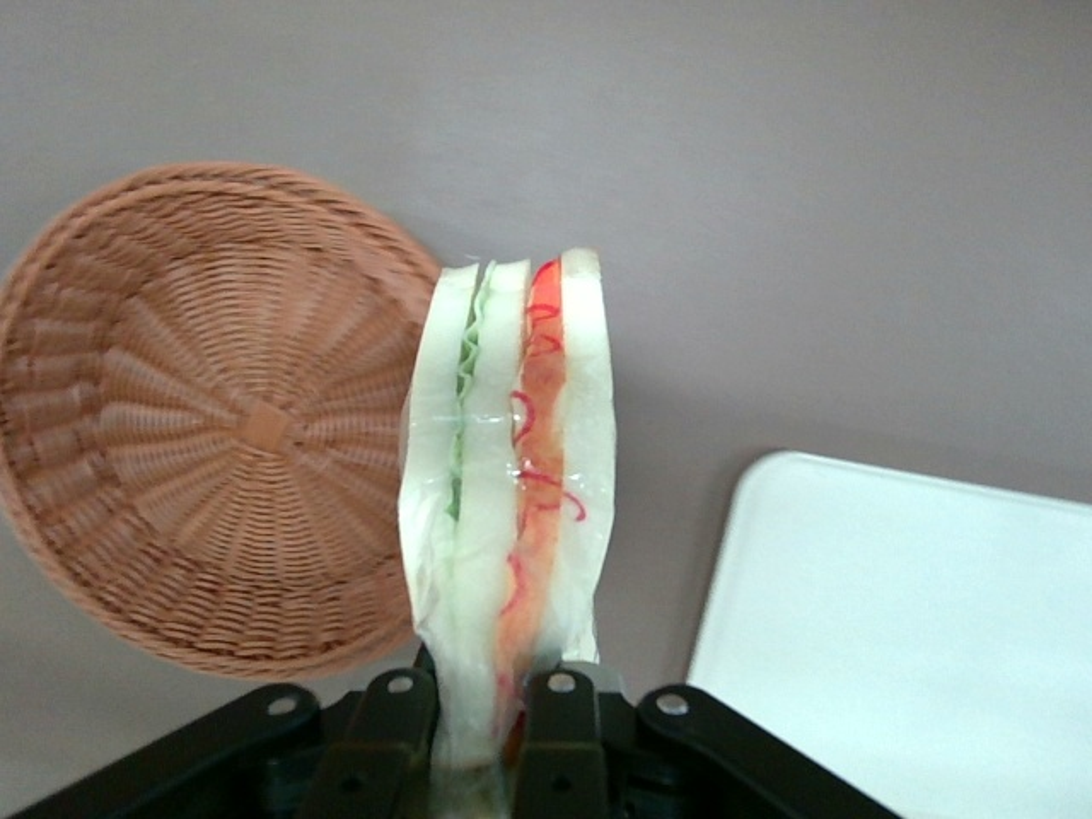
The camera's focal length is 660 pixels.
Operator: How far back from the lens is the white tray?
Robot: 44.2 cm
